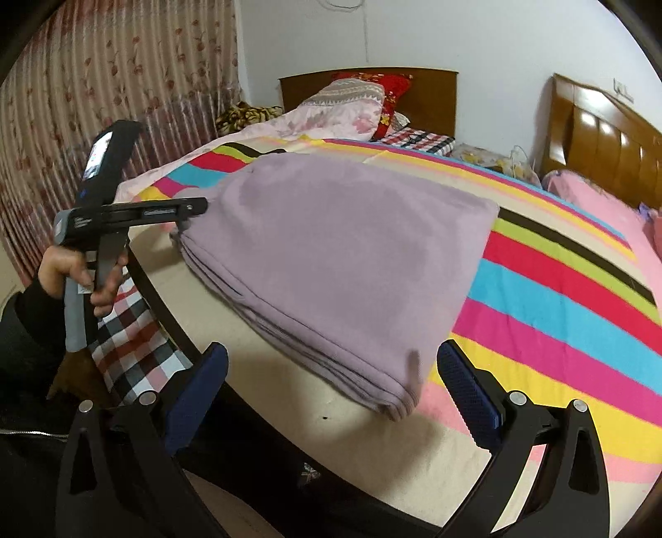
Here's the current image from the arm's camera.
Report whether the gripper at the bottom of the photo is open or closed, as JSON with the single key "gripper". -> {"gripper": "open"}
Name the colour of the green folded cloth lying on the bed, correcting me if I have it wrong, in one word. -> Purple
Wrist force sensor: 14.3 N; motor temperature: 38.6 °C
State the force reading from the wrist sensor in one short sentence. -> The wrist force sensor reads 14.3 N.
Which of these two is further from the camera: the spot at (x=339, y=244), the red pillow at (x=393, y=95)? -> the red pillow at (x=393, y=95)
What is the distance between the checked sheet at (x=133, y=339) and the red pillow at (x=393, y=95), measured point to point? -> 1.643 meters
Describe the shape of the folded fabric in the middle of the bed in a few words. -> Roughly rectangular, with rounded corners
